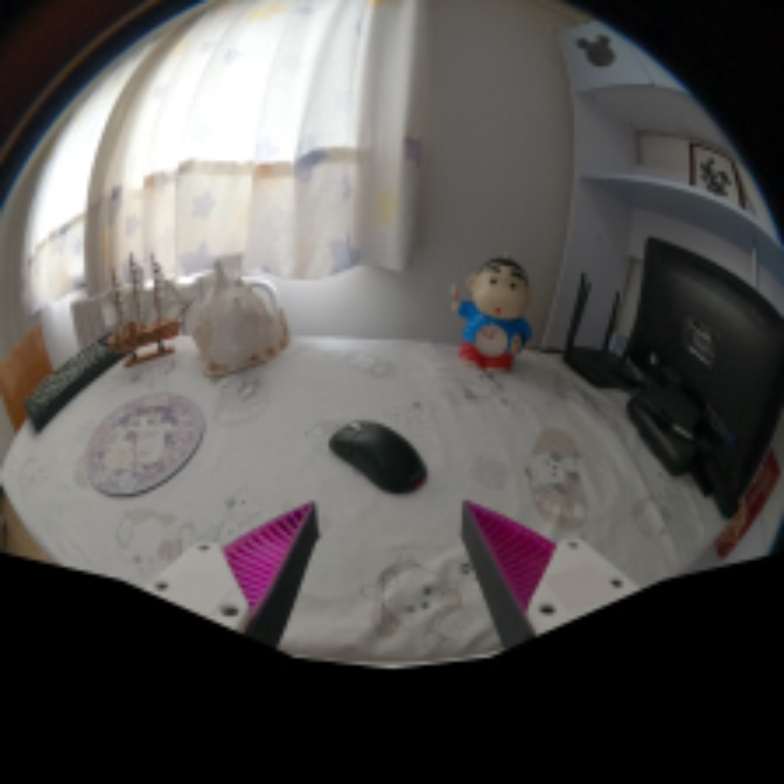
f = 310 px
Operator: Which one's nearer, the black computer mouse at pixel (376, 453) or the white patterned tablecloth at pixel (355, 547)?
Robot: the white patterned tablecloth
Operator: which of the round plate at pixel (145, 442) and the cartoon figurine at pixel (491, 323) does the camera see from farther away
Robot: the cartoon figurine
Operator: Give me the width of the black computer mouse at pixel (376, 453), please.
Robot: 6.0cm
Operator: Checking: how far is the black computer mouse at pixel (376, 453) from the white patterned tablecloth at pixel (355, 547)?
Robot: 11.1cm
